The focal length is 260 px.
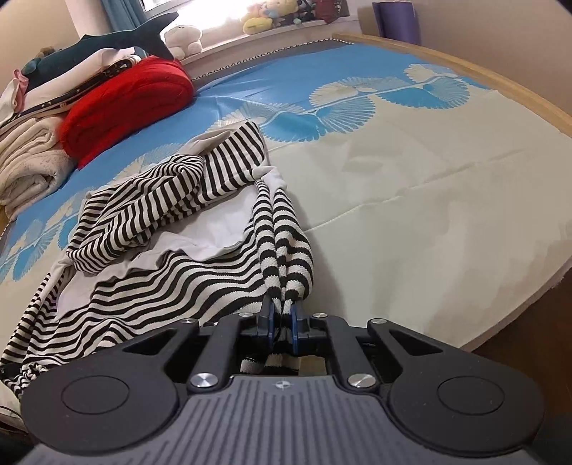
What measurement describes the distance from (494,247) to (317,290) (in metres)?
0.212

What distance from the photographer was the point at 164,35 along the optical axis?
1.058m

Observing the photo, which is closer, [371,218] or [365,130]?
[371,218]

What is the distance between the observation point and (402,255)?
0.264m

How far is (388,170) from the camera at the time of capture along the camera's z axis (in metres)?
0.359

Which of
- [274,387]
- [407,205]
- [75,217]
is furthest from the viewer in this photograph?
[75,217]

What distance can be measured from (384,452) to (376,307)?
0.708 feet

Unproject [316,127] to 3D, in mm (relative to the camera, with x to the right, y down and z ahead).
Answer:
(67, -225, 496)

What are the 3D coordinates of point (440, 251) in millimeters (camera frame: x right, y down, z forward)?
(170, 12, 253)

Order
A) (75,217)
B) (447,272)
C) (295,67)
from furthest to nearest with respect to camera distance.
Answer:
(295,67), (75,217), (447,272)

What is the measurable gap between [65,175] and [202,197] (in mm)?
954

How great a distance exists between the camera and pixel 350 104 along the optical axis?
0.538m

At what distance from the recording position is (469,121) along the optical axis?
1.310ft

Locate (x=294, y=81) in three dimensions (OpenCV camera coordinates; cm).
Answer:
(3.6, -50.7, 74.6)

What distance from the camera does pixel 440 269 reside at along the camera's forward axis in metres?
0.241

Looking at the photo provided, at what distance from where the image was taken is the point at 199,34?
112.1cm

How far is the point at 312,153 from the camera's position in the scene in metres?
0.435

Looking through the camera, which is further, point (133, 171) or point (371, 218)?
point (133, 171)

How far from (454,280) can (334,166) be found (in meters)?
0.245

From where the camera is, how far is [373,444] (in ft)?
0.122

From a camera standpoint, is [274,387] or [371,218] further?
[371,218]

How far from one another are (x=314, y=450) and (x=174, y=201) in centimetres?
36.8
